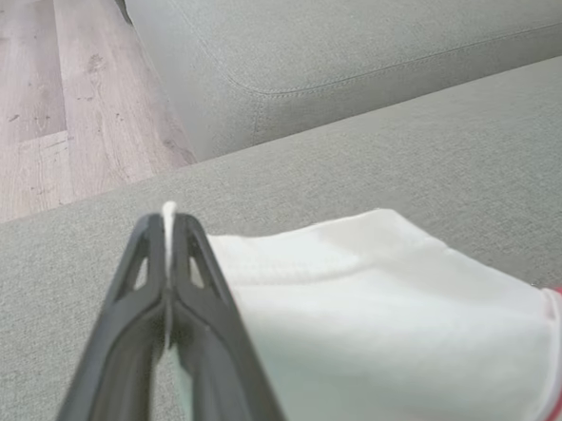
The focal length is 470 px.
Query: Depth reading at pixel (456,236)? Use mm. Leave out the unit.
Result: 340
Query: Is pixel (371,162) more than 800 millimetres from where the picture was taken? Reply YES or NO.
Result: NO
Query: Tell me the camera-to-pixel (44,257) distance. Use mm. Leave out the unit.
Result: 339
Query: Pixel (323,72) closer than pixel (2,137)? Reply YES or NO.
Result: YES
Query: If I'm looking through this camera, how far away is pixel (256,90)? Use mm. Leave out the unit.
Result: 594
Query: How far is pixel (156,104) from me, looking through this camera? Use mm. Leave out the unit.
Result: 1193
